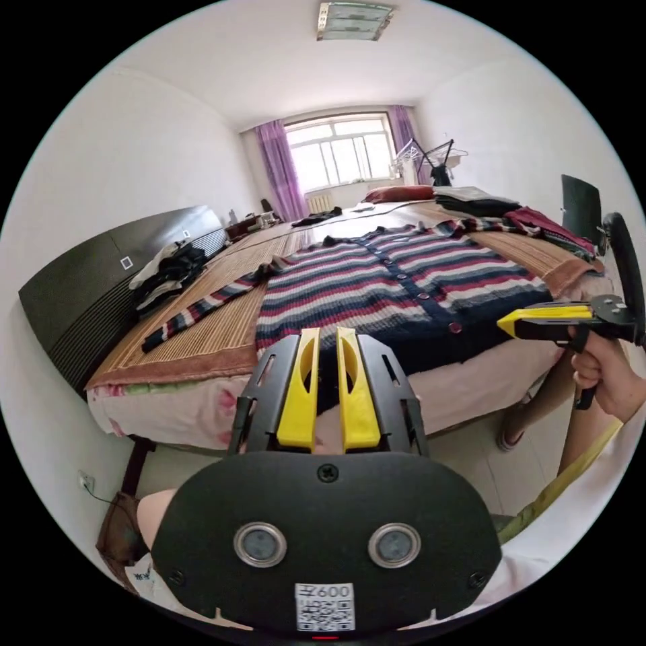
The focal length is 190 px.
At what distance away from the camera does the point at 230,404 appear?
11.70 inches

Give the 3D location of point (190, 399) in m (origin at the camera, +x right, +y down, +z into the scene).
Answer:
(-0.270, 0.142, 0.305)

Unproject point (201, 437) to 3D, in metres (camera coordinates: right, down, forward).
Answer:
(-0.265, 0.233, 0.314)

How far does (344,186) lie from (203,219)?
3.494 m

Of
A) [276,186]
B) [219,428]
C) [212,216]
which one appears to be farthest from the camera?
[276,186]

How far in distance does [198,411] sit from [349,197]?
5.001 m

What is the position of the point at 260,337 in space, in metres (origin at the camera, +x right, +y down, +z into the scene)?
(-0.125, 0.018, 0.354)

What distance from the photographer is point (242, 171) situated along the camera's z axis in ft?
9.624

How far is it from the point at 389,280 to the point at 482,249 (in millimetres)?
380

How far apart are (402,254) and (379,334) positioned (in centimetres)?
38.3

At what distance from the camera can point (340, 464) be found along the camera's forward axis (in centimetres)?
4.8

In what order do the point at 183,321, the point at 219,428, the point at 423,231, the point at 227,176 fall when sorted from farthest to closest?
the point at 227,176, the point at 423,231, the point at 183,321, the point at 219,428

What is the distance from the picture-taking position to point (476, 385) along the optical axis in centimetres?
23.3

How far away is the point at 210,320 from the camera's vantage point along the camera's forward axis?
48.6 centimetres

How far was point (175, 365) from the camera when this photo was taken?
35.2 centimetres

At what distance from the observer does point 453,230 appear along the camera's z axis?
57.9cm

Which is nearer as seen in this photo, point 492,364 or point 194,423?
point 492,364

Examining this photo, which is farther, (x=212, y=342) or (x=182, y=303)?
(x=182, y=303)

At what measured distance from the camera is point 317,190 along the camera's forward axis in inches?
151.45

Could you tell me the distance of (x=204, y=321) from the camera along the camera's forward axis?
492mm

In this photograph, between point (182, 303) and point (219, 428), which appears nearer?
point (219, 428)

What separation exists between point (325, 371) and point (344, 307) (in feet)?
0.499

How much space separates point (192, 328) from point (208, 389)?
0.269m
